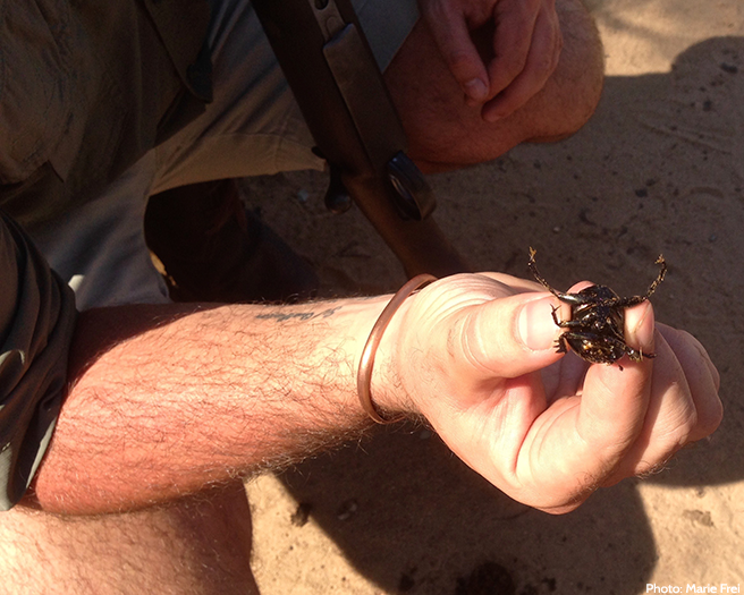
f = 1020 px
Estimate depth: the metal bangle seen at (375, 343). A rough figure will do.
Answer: Close to 45 centimetres.
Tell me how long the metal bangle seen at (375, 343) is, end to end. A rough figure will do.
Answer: Looks like 6 centimetres.
